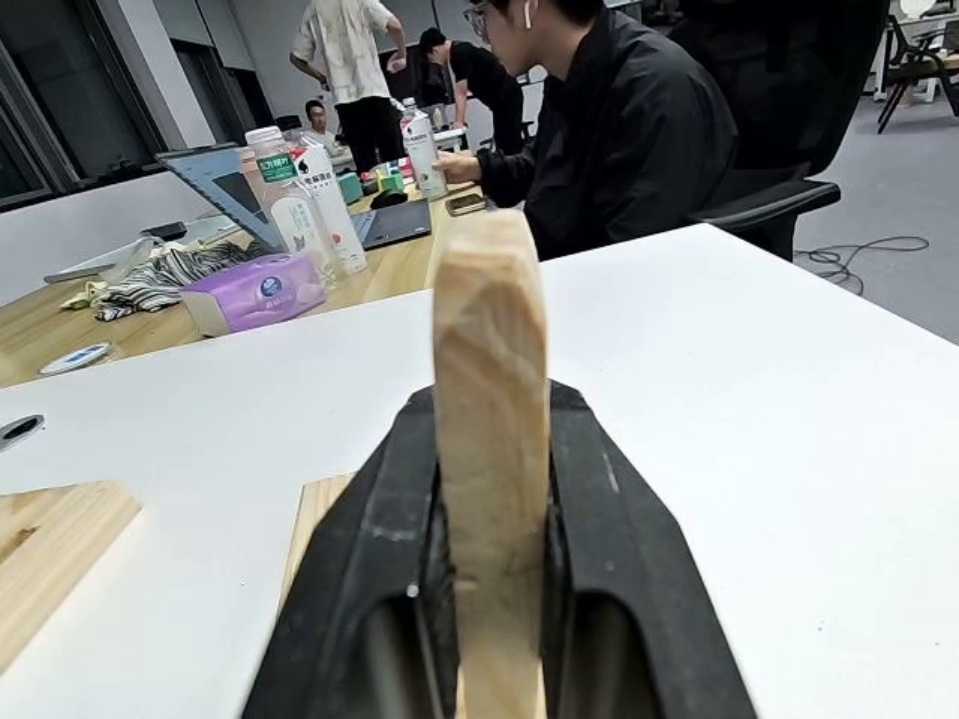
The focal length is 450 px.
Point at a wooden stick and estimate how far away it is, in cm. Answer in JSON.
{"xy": [490, 393], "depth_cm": 5.7}
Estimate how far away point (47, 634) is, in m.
0.204
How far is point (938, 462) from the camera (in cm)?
19.3
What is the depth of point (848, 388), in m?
0.243
